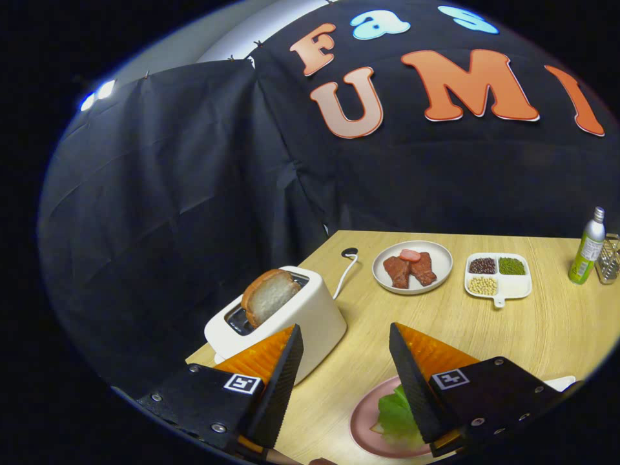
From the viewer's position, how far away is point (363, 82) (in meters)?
0.552

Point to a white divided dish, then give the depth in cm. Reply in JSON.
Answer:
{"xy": [516, 287], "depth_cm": 25.0}

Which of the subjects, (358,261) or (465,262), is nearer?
(465,262)

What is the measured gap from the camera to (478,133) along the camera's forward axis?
384 mm

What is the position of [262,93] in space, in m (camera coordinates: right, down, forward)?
(-0.297, -0.853, 0.883)

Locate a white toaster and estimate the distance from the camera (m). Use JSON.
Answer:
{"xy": [305, 316], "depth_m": 0.279}

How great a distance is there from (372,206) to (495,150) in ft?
1.871

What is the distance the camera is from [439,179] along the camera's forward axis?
57.1cm

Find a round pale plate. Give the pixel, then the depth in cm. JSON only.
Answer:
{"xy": [442, 274], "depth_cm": 39.8}

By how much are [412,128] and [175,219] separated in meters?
0.927

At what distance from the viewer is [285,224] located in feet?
3.427

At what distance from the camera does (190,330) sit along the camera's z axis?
718 millimetres

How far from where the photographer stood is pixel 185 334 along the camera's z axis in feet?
2.277

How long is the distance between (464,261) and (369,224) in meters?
0.563

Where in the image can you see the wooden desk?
(545, 329)

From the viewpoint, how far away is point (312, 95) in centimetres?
75.2

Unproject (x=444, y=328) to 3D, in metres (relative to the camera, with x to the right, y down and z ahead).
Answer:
(0.231, 0.196, 0.282)

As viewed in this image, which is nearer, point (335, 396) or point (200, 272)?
point (335, 396)

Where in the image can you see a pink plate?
(365,430)

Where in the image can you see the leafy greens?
[395, 416]

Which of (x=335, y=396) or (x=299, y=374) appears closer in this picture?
(x=335, y=396)

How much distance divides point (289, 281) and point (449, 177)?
59.1cm

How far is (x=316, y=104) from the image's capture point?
764 millimetres
